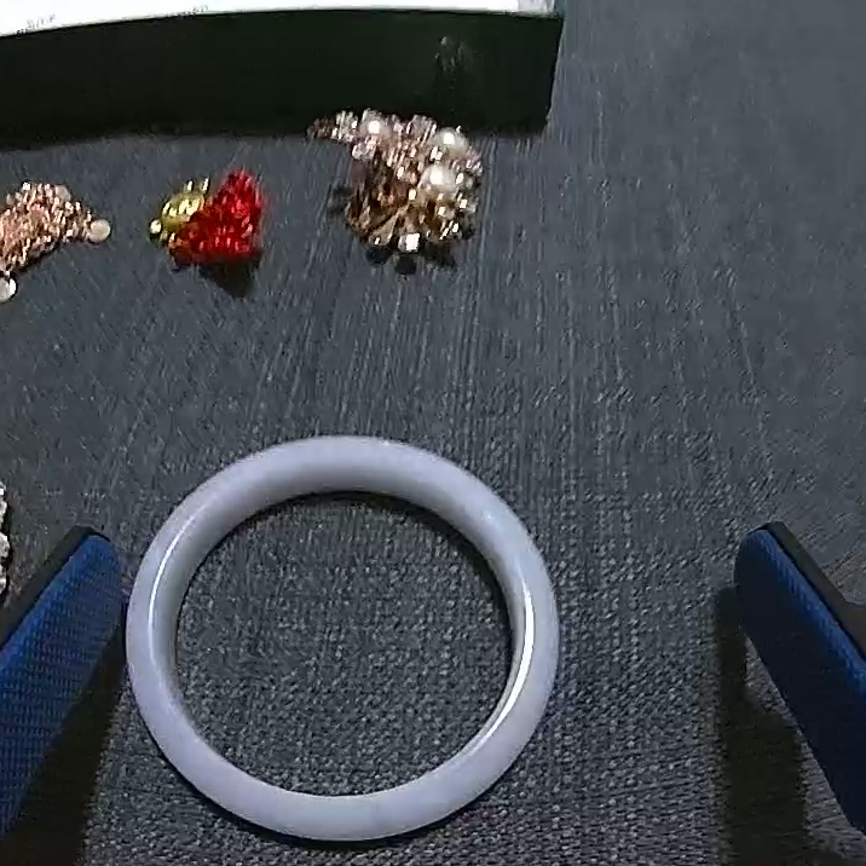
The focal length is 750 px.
> If this photo were cropped to just its left half, would most of the red charm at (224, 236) survive the crop? Format: JSON
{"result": "yes"}
> If someone blew on the red charm from the side facing away from the middle of the photo, which way would it drift in the image, right or left? Format: JSON
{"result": "right"}
